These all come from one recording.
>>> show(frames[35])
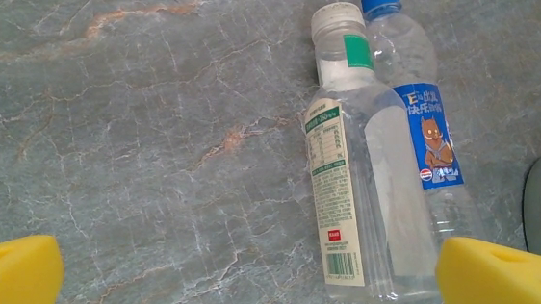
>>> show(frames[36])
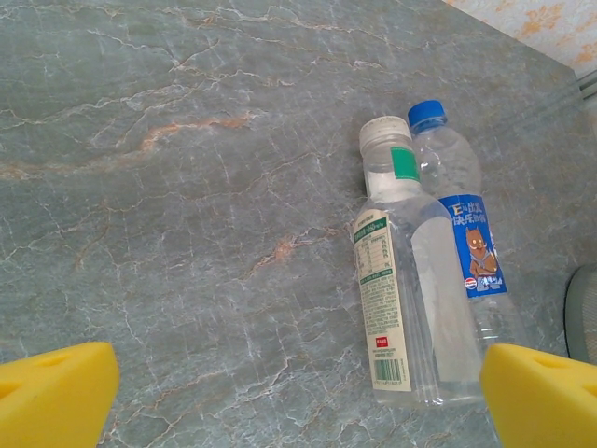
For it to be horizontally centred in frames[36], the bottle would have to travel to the left.
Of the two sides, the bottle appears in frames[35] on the right.
